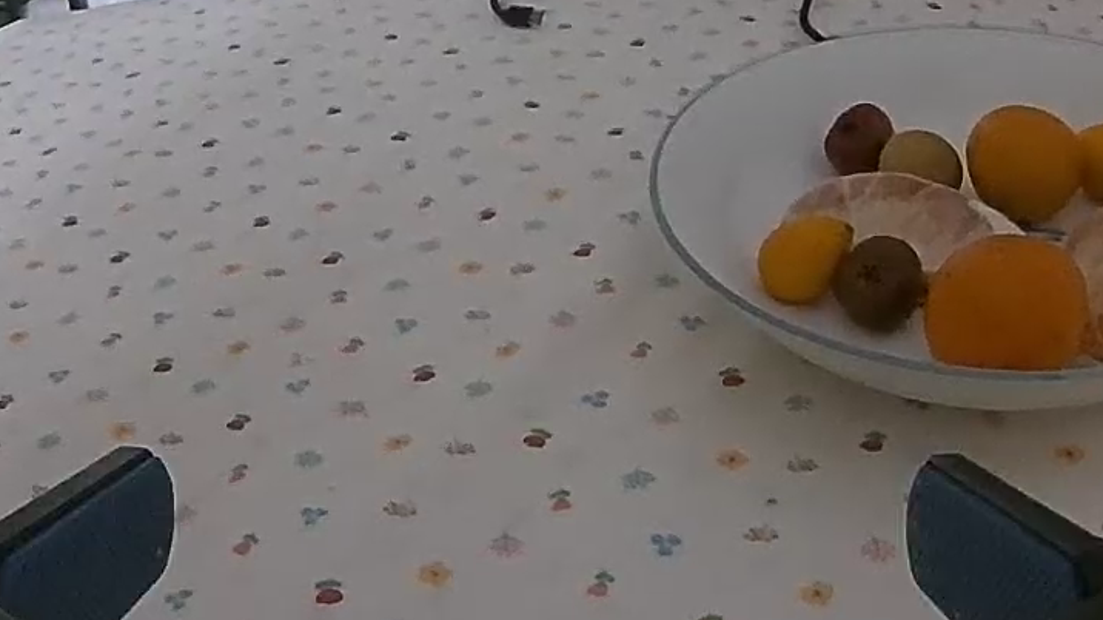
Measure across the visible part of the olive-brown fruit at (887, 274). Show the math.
Actual span: about 2.6 cm
Opposite edges: (853, 319), (910, 246)
Span in the image = sqrt((910 - 853)^2 + (319 - 246)^2) = 93 px
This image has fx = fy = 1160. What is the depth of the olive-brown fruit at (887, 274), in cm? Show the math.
Depth = focal length * actual span / span in the image = 1160 * 2.6 / 93 = 32.4 cm
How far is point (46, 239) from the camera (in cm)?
43.7
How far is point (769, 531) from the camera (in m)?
0.264
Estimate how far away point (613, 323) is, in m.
0.344
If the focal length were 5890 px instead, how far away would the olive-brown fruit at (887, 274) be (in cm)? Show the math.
Depth = focal length * actual span / span in the image = 5890 * 2.6 / 93 = 164.7 cm
